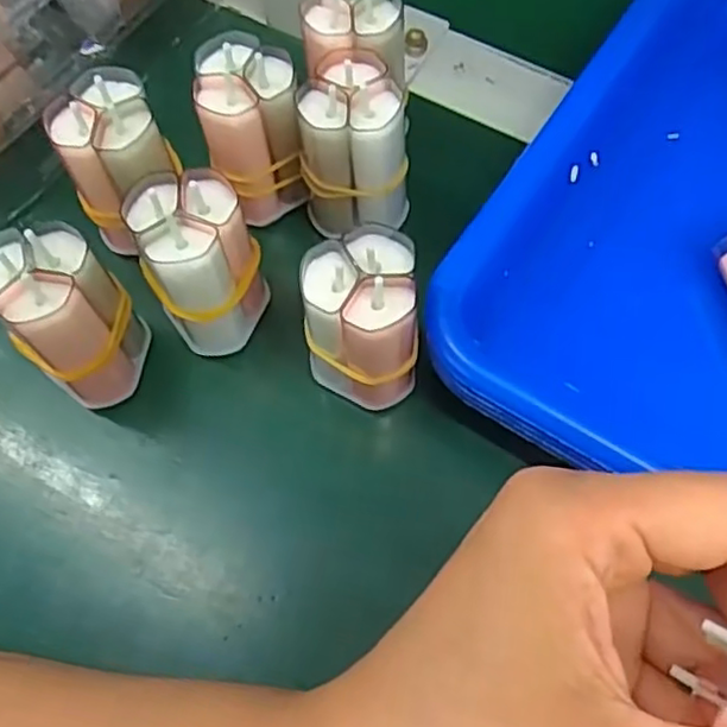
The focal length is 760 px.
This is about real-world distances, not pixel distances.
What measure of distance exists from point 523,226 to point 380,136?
0.057m

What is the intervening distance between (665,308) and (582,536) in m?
0.152

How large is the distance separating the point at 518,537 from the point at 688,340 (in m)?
0.152

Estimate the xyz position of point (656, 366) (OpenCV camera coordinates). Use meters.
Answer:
(0.102, 0.001, 0.264)

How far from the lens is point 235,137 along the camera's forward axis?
24.9cm

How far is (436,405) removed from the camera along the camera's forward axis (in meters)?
0.272

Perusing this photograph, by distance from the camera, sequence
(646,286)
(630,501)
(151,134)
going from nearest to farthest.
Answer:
(630,501) → (151,134) → (646,286)

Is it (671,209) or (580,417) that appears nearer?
(580,417)

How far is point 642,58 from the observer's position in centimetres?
28.6

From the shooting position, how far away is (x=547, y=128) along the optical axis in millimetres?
267

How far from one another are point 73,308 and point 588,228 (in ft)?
0.575

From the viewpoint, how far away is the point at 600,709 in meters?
0.134

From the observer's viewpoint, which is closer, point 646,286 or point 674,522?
point 674,522

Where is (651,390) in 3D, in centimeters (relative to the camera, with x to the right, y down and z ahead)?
(9.8, 0.9, 26.0)

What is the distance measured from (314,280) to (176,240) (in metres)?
0.043

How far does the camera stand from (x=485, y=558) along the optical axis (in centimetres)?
15.2

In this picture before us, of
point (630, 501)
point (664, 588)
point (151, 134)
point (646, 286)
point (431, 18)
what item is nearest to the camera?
point (630, 501)

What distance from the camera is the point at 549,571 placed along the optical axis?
143mm

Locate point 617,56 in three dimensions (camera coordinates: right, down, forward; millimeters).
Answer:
(93, -113, 279)

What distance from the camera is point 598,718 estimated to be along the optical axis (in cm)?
13.3

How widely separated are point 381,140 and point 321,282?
0.057 metres

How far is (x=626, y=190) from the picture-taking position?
28.1 centimetres

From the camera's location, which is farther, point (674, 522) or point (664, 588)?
point (664, 588)
